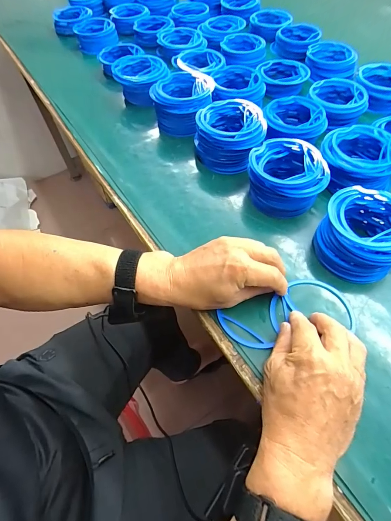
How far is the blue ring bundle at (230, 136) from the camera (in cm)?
49.0
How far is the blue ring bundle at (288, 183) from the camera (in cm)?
43.2
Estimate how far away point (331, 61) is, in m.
0.608
